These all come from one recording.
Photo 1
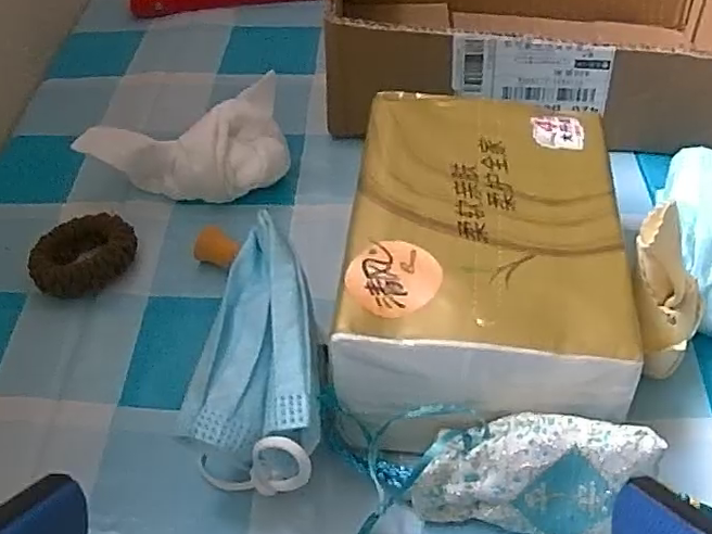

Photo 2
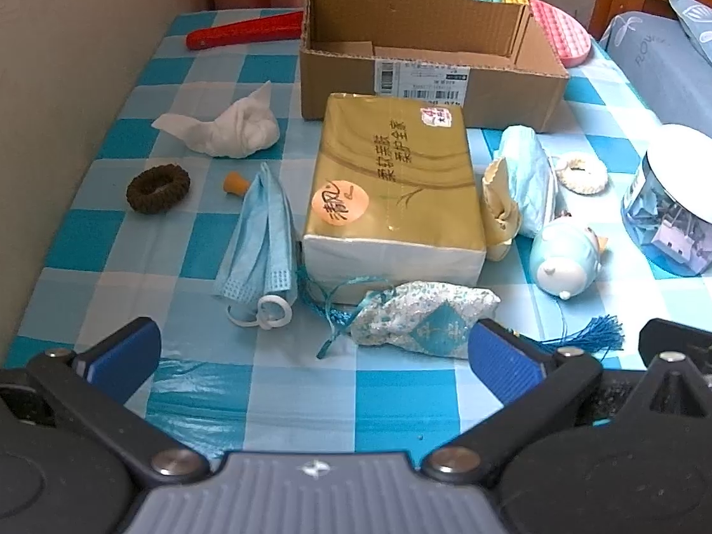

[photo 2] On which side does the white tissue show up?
left

